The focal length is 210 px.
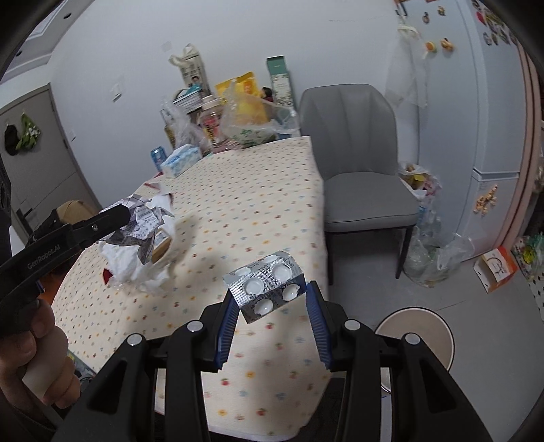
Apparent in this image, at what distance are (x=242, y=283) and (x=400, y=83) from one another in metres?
1.244

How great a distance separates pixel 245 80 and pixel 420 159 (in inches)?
42.43

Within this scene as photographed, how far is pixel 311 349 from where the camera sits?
0.564ft

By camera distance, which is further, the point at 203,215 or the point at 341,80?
the point at 341,80

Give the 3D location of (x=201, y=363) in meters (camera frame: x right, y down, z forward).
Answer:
(-0.026, 0.047, 0.062)

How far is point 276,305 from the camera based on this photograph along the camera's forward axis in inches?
4.70

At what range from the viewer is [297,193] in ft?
1.213

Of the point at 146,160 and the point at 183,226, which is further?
the point at 146,160

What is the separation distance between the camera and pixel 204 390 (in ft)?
0.494

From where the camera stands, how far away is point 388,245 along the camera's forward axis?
43.62 inches

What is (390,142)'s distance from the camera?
80.4 cm

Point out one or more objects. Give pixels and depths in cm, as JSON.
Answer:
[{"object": "pill pack", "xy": [267, 285], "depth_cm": 11.4}]

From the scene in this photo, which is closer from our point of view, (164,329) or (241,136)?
(164,329)

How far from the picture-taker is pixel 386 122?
30.02 inches

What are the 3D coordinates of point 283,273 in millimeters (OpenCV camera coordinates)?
(7, 23, 118)

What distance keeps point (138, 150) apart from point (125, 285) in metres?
1.287

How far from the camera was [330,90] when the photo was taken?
2.764ft

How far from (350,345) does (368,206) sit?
2.587 feet
